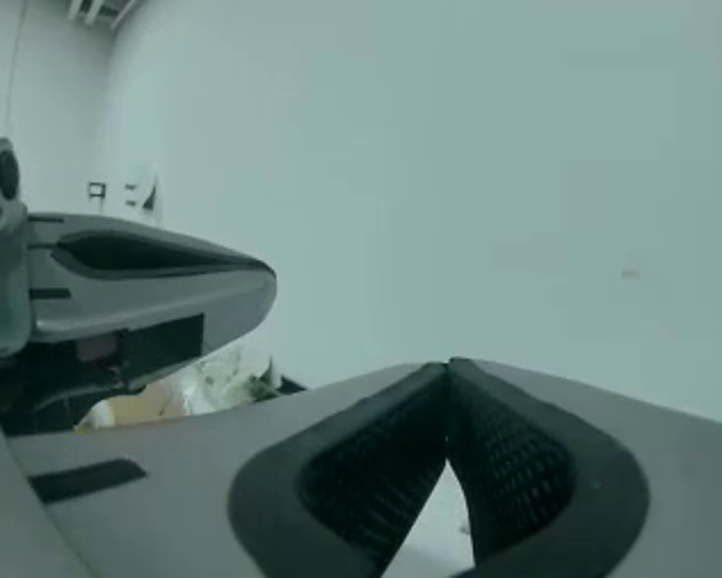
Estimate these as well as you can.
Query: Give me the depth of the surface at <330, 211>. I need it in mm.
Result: Looks like 678 mm.
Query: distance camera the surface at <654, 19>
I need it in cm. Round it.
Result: Maybe 25 cm.
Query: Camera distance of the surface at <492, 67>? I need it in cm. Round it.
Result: Approximately 42 cm.
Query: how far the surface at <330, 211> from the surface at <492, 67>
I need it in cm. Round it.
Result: I get 40 cm.
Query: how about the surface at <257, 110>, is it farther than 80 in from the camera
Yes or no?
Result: no
